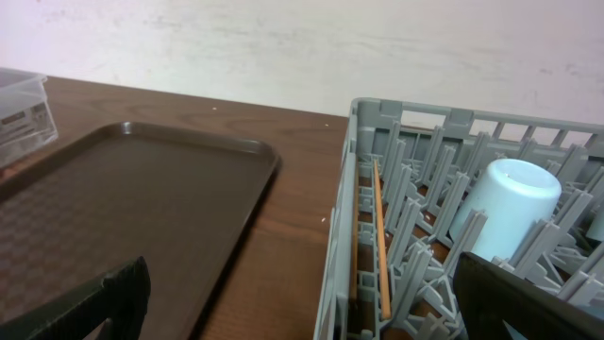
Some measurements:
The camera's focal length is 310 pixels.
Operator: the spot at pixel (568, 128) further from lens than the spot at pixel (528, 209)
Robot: Yes
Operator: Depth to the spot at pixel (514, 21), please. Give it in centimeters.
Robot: 48.1
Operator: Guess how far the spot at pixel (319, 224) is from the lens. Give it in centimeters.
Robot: 35.7
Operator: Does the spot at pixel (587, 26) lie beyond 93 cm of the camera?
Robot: No
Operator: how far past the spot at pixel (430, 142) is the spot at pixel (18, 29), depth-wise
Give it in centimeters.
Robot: 23.7
